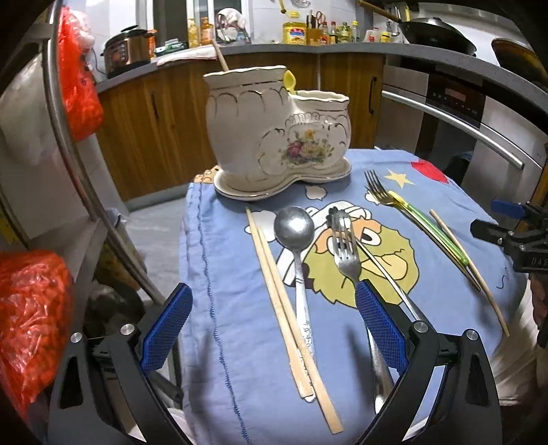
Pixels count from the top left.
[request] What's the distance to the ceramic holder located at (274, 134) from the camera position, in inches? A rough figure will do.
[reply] 7
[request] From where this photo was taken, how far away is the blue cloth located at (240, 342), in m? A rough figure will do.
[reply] 0.13
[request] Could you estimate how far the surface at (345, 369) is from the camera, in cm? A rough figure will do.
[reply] 11
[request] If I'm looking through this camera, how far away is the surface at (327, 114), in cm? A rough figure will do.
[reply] 20
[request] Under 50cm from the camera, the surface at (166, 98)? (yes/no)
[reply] No
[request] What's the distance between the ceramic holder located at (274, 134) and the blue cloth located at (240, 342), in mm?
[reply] 180
